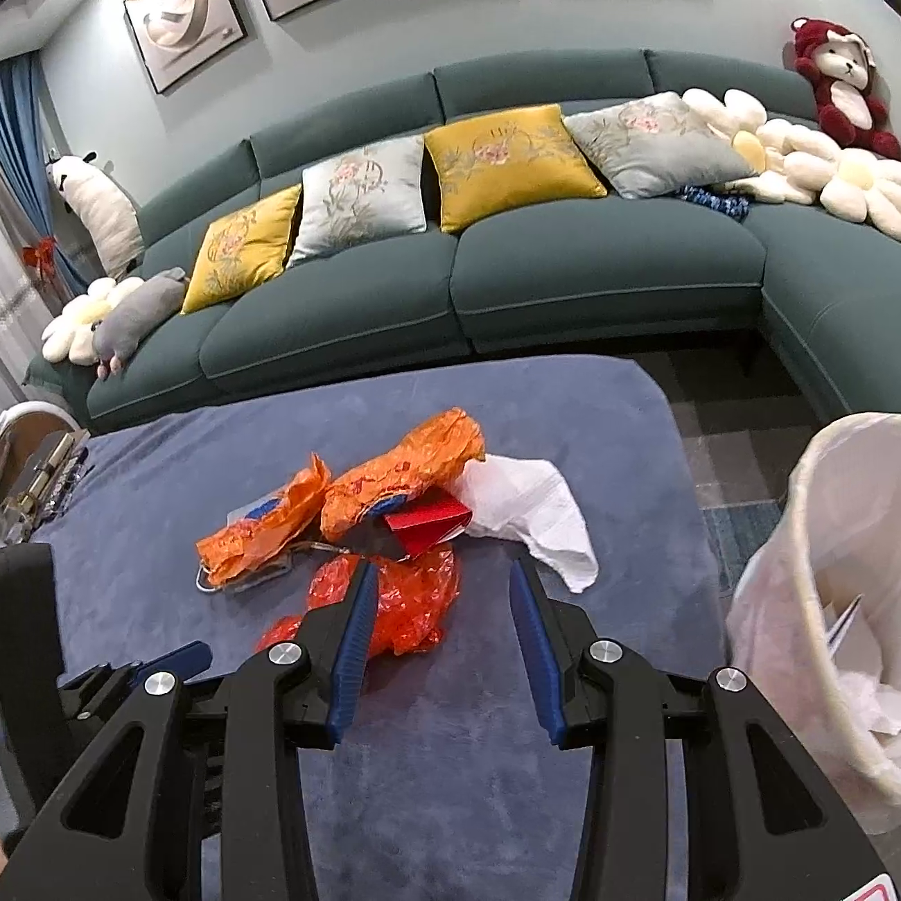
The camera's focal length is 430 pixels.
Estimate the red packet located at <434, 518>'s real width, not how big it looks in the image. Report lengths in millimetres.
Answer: Something like 48 millimetres.
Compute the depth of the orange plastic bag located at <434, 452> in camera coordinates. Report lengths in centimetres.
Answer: I'd say 30.3 centimetres.
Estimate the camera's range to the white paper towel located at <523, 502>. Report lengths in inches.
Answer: Estimated at 12.0 inches.
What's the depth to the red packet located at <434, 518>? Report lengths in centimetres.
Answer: Somewhere near 27.7 centimetres.
